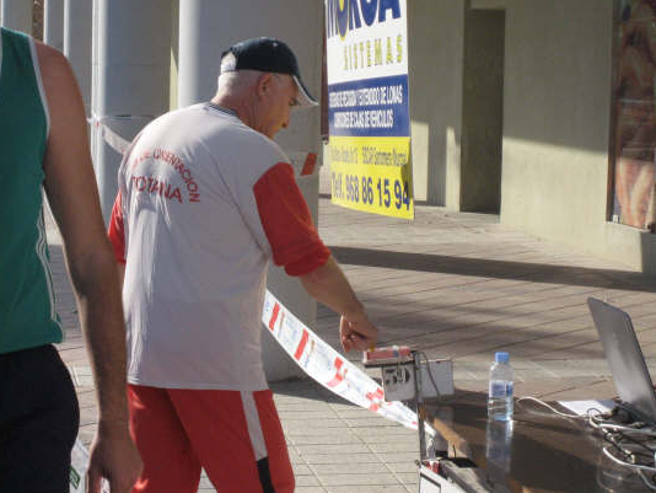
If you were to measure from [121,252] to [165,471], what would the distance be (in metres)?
0.73

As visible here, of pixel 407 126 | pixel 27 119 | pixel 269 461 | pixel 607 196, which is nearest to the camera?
pixel 27 119

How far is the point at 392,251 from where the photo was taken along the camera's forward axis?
40.9ft

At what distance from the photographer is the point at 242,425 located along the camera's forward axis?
3.24m

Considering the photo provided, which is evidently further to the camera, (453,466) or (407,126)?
(407,126)

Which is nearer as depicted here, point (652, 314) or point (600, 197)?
point (652, 314)

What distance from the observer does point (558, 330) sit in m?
8.34

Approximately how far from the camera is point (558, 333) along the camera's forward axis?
26.9 ft

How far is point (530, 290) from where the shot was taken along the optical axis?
33.0 ft

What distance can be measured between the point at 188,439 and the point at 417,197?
48.9ft

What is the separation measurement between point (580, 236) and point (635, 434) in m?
9.94

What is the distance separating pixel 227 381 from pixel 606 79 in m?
9.75

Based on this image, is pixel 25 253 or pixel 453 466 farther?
pixel 453 466

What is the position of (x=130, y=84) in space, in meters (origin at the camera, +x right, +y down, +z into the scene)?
(-1.61, -1.33, 9.58)

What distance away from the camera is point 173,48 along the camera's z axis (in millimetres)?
24817

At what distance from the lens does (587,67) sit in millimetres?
12641

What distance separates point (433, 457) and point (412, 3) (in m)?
15.0

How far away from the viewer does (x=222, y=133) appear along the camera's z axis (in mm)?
3319

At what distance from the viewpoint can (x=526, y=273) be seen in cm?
1107

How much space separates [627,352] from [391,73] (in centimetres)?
206

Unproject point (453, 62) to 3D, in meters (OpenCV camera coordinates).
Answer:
(1.80, -2.63, 16.67)

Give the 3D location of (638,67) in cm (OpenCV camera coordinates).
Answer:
(305, -177, 1150)

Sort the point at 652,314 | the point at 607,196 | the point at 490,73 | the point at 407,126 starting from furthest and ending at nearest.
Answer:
the point at 490,73
the point at 607,196
the point at 652,314
the point at 407,126
